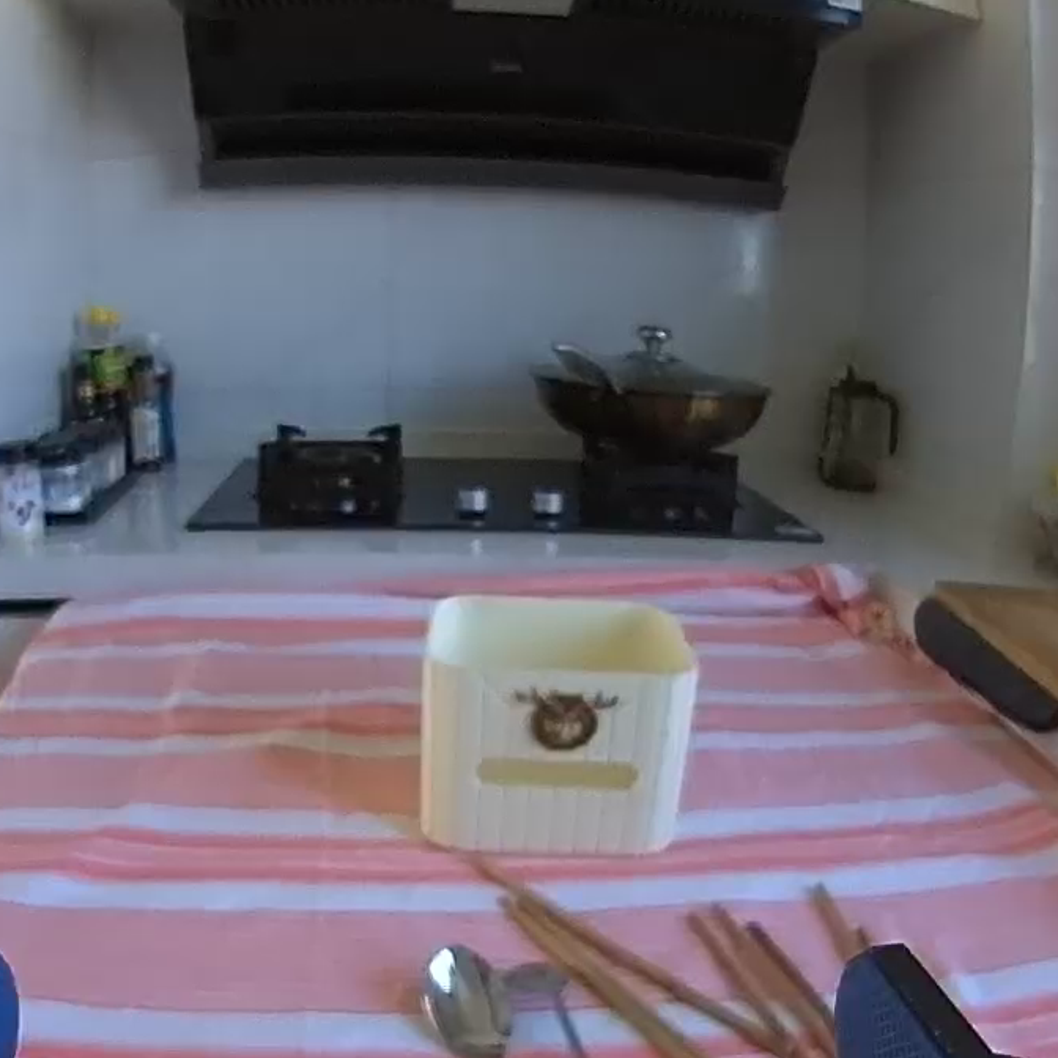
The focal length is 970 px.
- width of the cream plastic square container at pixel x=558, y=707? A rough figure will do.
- 16 cm
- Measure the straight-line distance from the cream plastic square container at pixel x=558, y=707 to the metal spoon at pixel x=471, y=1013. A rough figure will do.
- 19 cm
